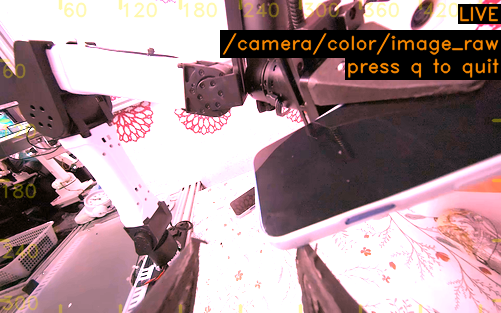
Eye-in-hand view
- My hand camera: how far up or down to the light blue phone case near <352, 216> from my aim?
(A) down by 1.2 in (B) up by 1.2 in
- B
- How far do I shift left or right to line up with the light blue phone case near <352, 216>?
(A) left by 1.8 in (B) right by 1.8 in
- B
